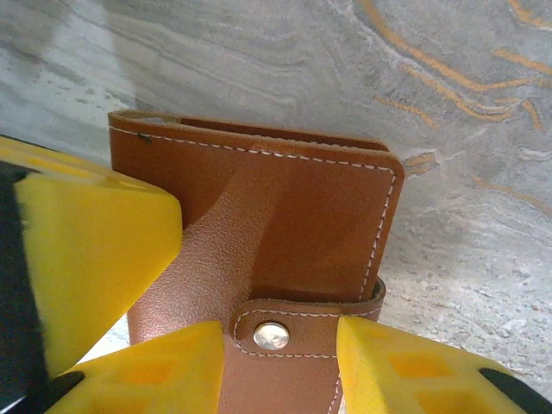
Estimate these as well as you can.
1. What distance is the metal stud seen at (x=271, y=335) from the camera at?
Approximately 3.7 inches.
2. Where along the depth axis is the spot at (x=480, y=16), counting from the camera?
Approximately 3.0 inches.
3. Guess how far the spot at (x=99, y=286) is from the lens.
Approximately 2.4 inches.
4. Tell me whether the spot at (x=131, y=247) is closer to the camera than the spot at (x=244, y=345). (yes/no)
Yes.
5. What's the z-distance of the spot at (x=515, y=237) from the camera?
Approximately 3.8 inches.
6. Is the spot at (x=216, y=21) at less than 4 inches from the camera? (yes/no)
Yes.
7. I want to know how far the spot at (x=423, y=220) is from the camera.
Approximately 3.9 inches.
